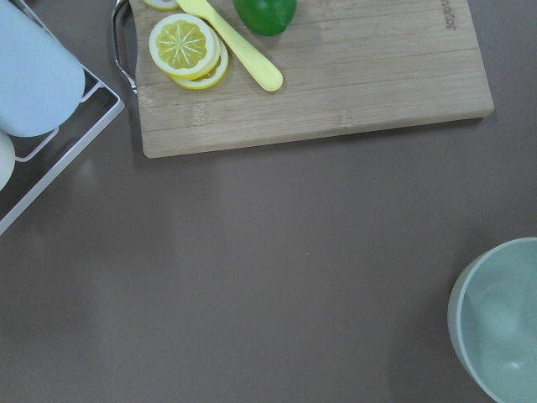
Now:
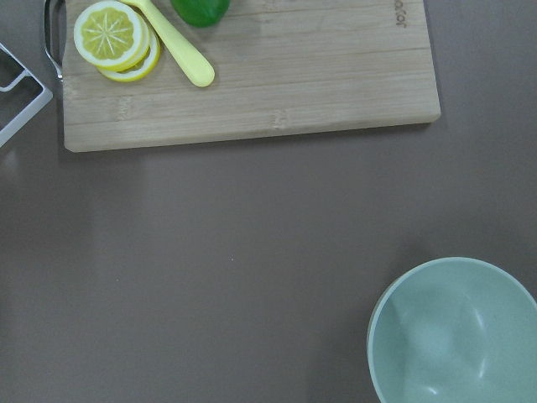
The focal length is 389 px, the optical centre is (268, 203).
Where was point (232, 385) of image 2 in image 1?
[317, 375]
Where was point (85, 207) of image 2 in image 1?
[163, 211]
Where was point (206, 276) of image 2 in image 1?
[285, 271]
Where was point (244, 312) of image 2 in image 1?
[323, 304]
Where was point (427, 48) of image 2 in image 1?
[476, 48]
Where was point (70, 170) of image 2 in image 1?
[146, 175]
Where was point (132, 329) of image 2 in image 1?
[217, 326]
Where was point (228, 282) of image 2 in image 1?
[306, 276]
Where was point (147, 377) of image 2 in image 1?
[235, 371]
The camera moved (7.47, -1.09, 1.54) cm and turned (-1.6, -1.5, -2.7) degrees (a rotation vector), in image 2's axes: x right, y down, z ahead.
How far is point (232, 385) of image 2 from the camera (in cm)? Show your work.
Match in image 1: (317, 375)
Lens distortion: small
Corrected for the turn = (317, 375) rotated by (1.6, 1.5, 2.7) degrees = (319, 365)
Shift in x = 319 - 232 = 87 px
Pixels from centre = 319 - 268 = 51 px
Depth = (focal length * move right - pixels from centre * move ahead) / shift = (389 * 7.47 - 51 * 1.54) / 87 = (2905.83 - 78.54) / 87 = 2827.29 / 87 = 32.5 cm
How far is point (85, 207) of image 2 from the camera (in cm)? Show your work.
Match in image 1: (163, 211)
Lens distortion: small
Corrected for the turn = (163, 211) rotated by (1.6, 1.5, 2.7) degrees = (174, 195)
Shift in x = 174 - 85 = 89 px
Pixels from centre = 174 - 268 = -94 px
Depth = (focal length * move right - pixels from centre * move ahead) / shift = (389 * 7.47 - (-94) * 1.54) / 89 = (2905.83 - (-144.76)) / 89 = 3050.59 / 89 = 34.3 cm
